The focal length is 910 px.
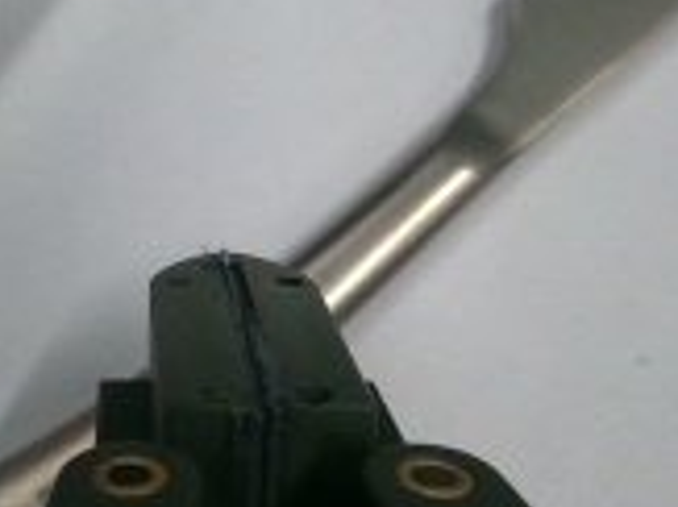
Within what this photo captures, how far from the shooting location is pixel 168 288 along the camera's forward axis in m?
0.092

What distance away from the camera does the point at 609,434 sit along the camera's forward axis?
13.1 centimetres

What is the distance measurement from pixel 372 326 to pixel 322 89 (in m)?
0.039

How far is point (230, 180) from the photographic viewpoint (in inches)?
5.25

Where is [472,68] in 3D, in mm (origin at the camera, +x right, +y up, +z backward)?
(20, 29, -152)

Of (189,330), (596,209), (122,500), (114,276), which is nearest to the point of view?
(122,500)

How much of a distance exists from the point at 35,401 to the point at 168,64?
0.057m

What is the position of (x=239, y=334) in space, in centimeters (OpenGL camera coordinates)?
(-1.0, -0.8, -8.6)

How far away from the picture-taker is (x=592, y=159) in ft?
0.489

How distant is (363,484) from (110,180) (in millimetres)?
72

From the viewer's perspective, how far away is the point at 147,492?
6.7 cm

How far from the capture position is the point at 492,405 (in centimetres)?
12.9

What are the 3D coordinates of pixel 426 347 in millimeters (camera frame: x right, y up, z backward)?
(11, -13, -130)

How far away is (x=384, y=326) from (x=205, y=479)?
0.058 m

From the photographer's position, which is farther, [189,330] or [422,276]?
[422,276]

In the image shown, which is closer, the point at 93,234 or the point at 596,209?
the point at 93,234

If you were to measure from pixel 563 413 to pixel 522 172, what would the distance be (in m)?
0.037

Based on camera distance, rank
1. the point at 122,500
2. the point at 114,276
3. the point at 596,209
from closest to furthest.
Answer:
the point at 122,500, the point at 114,276, the point at 596,209

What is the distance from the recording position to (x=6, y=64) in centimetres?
13.2

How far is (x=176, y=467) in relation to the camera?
70 mm

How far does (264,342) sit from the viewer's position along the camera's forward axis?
0.278ft

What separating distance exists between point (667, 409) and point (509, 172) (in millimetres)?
40

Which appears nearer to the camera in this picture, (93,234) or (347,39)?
(93,234)
